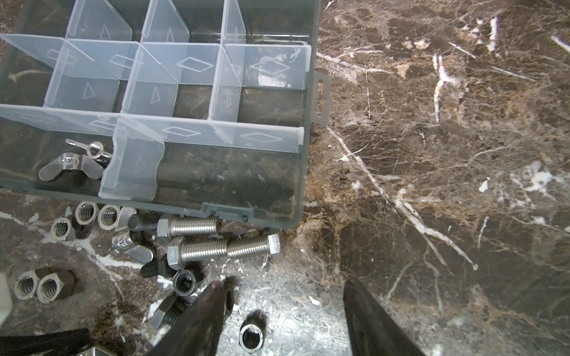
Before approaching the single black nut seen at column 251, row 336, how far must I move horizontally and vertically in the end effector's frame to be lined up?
0.027 metres to the left; 0.102 metres down

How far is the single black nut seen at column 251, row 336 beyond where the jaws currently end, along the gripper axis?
around 0.033 metres

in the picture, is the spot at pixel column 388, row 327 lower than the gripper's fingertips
yes

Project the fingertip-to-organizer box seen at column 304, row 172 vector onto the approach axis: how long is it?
around 0.072 metres

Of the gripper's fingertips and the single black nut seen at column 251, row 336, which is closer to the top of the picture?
the gripper's fingertips

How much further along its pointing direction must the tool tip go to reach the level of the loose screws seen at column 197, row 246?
around 0.072 metres

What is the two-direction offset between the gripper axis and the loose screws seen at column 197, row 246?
0.075 metres to the left; 0.044 metres down

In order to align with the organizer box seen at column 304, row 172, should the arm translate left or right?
right

